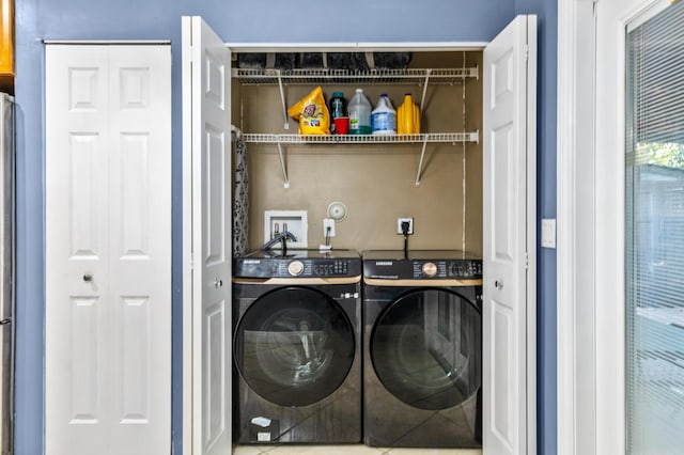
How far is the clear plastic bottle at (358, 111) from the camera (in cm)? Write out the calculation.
Edge pixels: (359, 88), (359, 134)
Real span ≈ 27.6 cm
Span in pixels = 134 - 88 = 46 px
Focal length ≈ 450 px
Distance = focal length × real span / span in pixels = 450 × 27.6 / 46 = 270.0 cm
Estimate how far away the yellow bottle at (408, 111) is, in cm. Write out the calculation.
Edge pixels: (408, 93), (408, 135)
Real span ≈ 24.6 cm
Span in pixels = 135 - 93 = 42 px
Distance = focal length × real span / span in pixels = 450 × 24.6 / 42 = 263.6 cm
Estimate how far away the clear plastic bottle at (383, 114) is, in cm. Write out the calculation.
Edge pixels: (384, 93), (383, 135)
Real span ≈ 24.2 cm
Span in pixels = √((384 - 383)² + (135 - 93)²) = 42 px
Distance = focal length × real span / span in pixels = 450 × 24.2 / 42 = 259.3 cm
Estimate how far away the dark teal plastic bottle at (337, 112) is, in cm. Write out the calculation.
Edge pixels: (337, 91), (339, 133)
Real span ≈ 25.8 cm
Span in pixels = √((339 - 337)² + (133 - 91)²) = 42 px
Distance = focal length × real span / span in pixels = 450 × 25.8 / 42 = 276.4 cm
